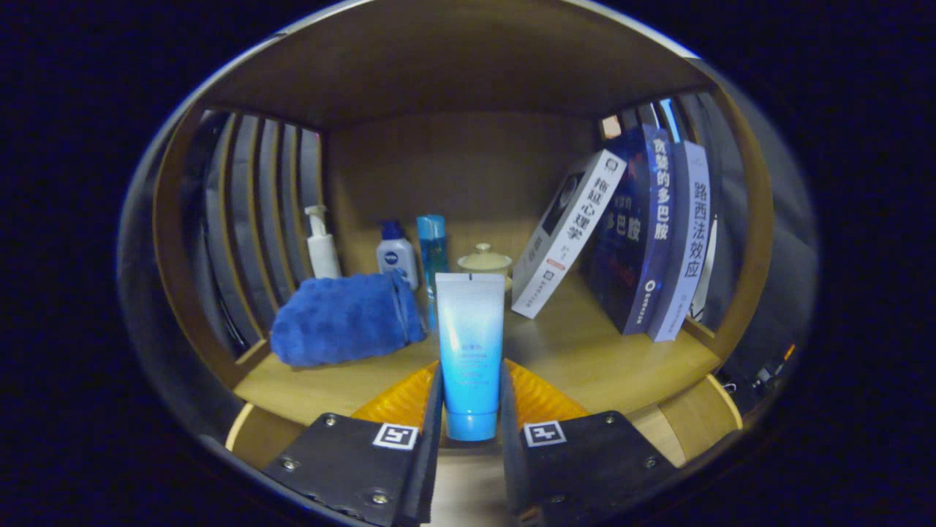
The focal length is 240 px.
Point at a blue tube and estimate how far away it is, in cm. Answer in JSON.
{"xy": [469, 351], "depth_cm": 12.3}
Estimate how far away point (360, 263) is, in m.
0.42
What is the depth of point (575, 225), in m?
0.25
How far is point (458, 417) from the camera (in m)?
0.11
